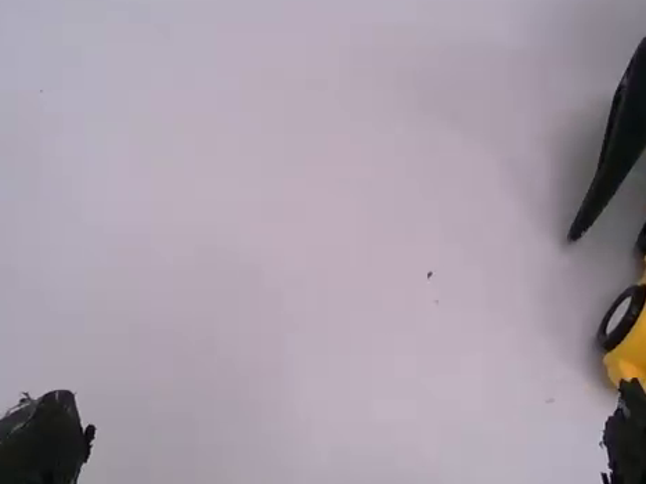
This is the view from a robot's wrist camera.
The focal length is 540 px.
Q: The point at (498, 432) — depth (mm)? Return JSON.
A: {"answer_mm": 193}
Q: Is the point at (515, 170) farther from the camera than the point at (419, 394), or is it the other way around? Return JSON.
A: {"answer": "point at (515, 170)"}
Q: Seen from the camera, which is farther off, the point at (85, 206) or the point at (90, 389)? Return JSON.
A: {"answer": "point at (85, 206)"}
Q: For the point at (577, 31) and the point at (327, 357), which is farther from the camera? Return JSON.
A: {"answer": "point at (577, 31)"}
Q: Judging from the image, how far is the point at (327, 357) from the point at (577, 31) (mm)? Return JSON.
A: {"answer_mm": 223}
